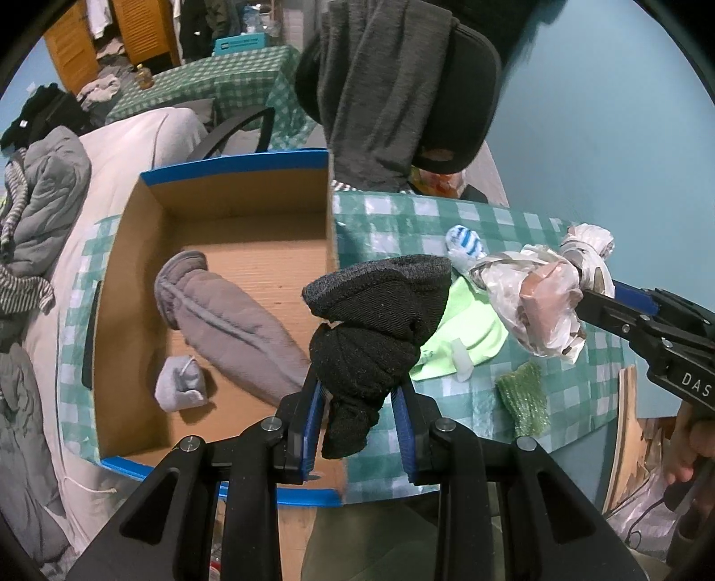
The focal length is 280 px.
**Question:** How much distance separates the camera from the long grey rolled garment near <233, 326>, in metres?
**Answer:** Roughly 0.219 m

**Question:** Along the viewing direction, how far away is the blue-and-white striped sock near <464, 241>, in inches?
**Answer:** Roughly 11.9 in

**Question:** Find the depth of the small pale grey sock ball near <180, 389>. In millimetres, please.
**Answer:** Roughly 226 mm

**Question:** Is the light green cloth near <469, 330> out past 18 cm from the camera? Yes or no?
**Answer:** Yes

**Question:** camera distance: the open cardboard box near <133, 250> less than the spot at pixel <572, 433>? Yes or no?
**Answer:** Yes

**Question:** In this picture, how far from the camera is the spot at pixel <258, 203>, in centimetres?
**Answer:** Roughly 30.3 cm

